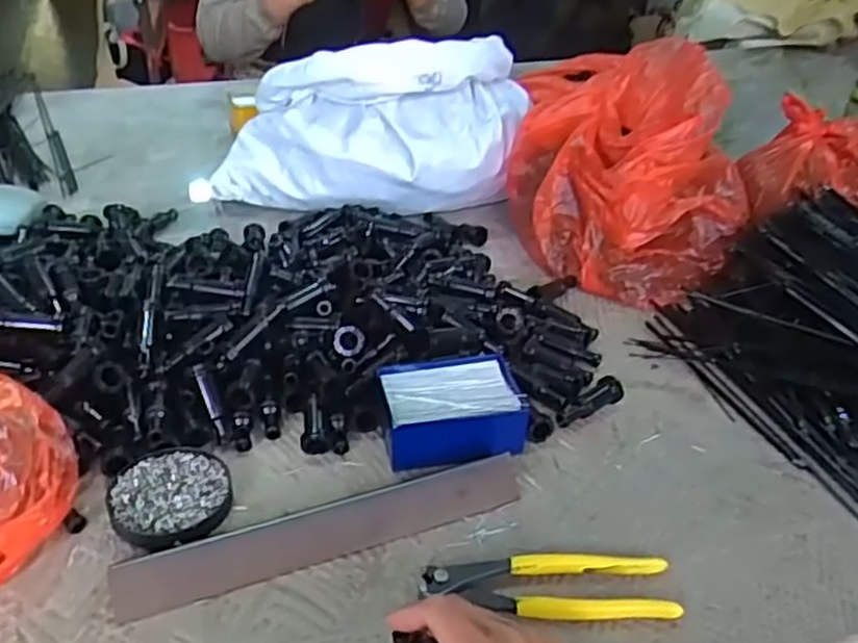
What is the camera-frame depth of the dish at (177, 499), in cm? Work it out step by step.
Edge pixels: (105, 499), (233, 499)
Real span across the view ≈ 9.1 cm
Span in pixels = 233 - 105 = 128 px
Focal length ≈ 770 px
Distance from the camera = focal length · real span / span in pixels = 770 · 9.1 / 128 = 54.7 cm
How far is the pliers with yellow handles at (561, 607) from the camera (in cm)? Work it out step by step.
Edge pixels: (422, 572), (665, 570)
Real span across the view ≈ 15.6 cm
Span in pixels = √((665 - 422)² + (572 - 570)²) = 243 px
Distance from the camera = focal length · real span / span in pixels = 770 · 15.6 / 243 = 49.4 cm
